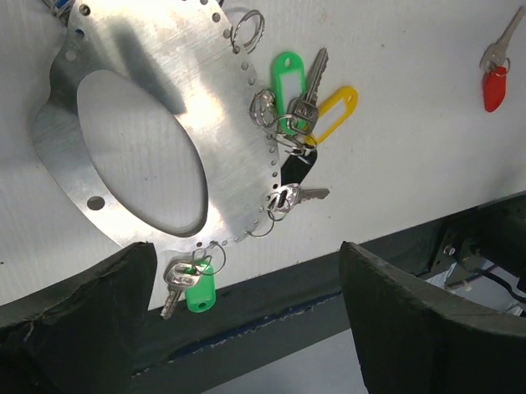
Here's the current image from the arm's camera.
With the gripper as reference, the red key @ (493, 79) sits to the right.
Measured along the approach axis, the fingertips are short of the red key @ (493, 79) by 196 millimeters.
